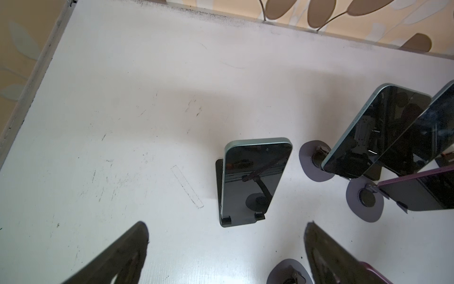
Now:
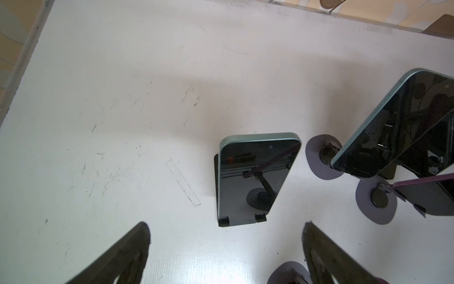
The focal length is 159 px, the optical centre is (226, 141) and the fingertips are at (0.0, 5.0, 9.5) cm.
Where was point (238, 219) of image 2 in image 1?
[239, 219]
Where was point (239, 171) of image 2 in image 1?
[238, 176]
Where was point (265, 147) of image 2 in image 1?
[261, 152]
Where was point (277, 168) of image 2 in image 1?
[274, 173]
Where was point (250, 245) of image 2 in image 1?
[250, 244]
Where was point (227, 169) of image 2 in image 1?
[227, 174]
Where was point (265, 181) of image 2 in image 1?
[263, 184]
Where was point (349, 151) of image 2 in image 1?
[339, 155]
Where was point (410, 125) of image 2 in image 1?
[394, 130]
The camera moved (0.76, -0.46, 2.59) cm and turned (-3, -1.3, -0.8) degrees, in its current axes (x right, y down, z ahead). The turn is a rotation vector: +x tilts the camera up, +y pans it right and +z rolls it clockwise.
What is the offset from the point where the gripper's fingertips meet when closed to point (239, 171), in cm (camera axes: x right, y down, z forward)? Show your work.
In image 1: (238, 176)
Lens distortion: small
With the camera's turn undone = (238, 176) rotated by (3, 1.3, 0.8) degrees = (241, 168)
Disparity in y = 168 - 171 = -3 px, too small to triangulate
Depth by eye ≈ 16.5 cm
Right of the camera = (x - centre x) * depth / focal length = (239 - 226) * 16.5 / 159 = 1.3 cm
Down from the camera = (y - centre y) * depth / focal length = (171 - 141) * 16.5 / 159 = 3.1 cm
Offset = (right, down, depth) - fingertips = (1.3, 3.1, 16.5) - (0.0, 5.0, 9.5) = (1.3, -1.9, 7.0) cm
Would the fingertips close on that exact spot? no
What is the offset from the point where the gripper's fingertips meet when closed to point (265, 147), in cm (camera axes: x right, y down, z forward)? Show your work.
In image 1: (261, 152)
Lens distortion: small
With the camera's turn undone = (261, 152) rotated by (3, 1.3, 0.8) degrees = (265, 144)
Disparity in y = 144 - 147 = -3 px, too small to triangulate
Depth by eye ≈ 14.5 cm
Right of the camera = (x - centre x) * depth / focal length = (265 - 226) * 14.5 / 159 = 3.6 cm
Down from the camera = (y - centre y) * depth / focal length = (147 - 141) * 14.5 / 159 = 0.5 cm
Offset = (right, down, depth) - fingertips = (3.6, 0.5, 14.5) - (0.0, 5.0, 9.5) = (3.6, -4.5, 5.0) cm
Would the fingertips close on that exact spot? no
